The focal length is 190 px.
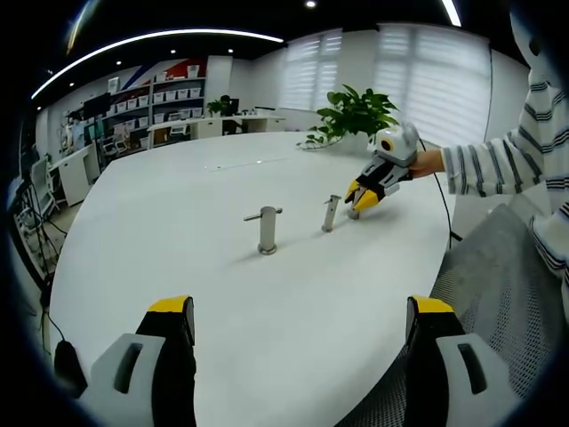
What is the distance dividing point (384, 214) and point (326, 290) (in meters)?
0.26

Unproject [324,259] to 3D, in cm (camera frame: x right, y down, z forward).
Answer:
(3.9, 5.9, 25.9)

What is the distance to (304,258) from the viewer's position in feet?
0.84

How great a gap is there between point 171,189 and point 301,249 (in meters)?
0.35

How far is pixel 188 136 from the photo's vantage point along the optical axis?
3.48 meters

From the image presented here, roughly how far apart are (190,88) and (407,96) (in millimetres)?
4683

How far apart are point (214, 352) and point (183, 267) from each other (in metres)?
0.12

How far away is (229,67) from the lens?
3662mm

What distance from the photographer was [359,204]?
32.6 cm

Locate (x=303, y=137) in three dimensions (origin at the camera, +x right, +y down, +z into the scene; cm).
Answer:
(4.0, -52.0, 115.0)

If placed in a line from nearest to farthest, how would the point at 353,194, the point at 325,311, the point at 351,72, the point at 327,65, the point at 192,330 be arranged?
the point at 192,330
the point at 325,311
the point at 353,194
the point at 351,72
the point at 327,65

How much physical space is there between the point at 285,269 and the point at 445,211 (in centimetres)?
55.7

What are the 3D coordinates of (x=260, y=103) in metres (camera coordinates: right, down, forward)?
(-0.943, -2.932, 4.166)

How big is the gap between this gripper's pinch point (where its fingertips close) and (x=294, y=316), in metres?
0.08

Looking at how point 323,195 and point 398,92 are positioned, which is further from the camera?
point 398,92

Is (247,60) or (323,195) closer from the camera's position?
(323,195)

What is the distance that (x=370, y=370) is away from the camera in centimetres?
12.7

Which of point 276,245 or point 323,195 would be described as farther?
point 323,195

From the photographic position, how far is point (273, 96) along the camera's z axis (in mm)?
3749

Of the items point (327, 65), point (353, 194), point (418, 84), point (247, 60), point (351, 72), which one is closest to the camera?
point (353, 194)

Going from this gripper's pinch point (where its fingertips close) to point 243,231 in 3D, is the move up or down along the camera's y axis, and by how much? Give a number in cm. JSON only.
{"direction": "up", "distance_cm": 3.6}

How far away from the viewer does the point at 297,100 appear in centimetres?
327.5

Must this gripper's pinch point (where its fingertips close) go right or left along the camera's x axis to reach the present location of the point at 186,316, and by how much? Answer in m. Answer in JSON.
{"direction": "left", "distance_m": 0.062}

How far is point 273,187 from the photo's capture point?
1.430 feet

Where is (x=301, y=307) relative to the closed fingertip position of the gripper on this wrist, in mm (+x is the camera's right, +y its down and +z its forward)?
(1, 40, 75)

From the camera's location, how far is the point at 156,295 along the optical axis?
0.535 ft

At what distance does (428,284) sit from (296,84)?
4.05 meters
